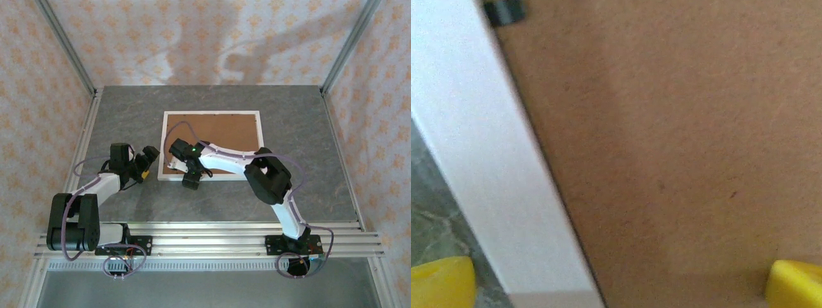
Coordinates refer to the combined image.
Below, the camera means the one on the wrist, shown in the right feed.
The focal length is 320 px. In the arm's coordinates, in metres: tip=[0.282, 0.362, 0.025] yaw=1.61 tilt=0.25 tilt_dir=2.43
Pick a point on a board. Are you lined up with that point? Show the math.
Board: at (687, 121)
Where the gripper would land: (624, 272)
Gap right in the image ~ 0.016 m
Gap up in the image ~ 0.044 m
Image right, in the arm's axes = (cos(yaw), sin(yaw)) = (cos(1.61), sin(1.61)) = (-0.039, 0.999)
Image up, in the arm's axes = (-sin(yaw), cos(yaw)) = (-0.999, -0.039)
Move = gap right * image right + gap up * image up = 0.016 * (-0.039, 0.999) + 0.044 * (-0.999, -0.039) = (-0.045, 0.014) m
Target = tip + move = (0.282, 0.362) + (-0.045, 0.014) = (0.237, 0.376) m
Length of the move = sqrt((-0.045)**2 + 0.014**2) = 0.047 m
Lined up (within 0.02 m)? 0.047 >= 0.02, so no
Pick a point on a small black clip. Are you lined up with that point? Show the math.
Small black clip: at (505, 10)
Where the gripper would land: (624, 272)
Gap right in the image ~ -0.026 m
Gap up in the image ~ 0.070 m
Image right, in the arm's axes = (cos(yaw), sin(yaw)) = (cos(1.61), sin(1.61)) = (-0.039, 0.999)
Image up, in the arm's axes = (-sin(yaw), cos(yaw)) = (-0.999, -0.039)
Move = gap right * image right + gap up * image up = -0.026 * (-0.039, 0.999) + 0.070 * (-0.999, -0.039) = (-0.069, -0.029) m
Target = tip + move = (0.282, 0.362) + (-0.069, -0.029) = (0.213, 0.333) m
Length of the move = sqrt((-0.069)**2 + (-0.029)**2) = 0.075 m
Lined up (within 0.02 m)? 0.075 >= 0.02, so no
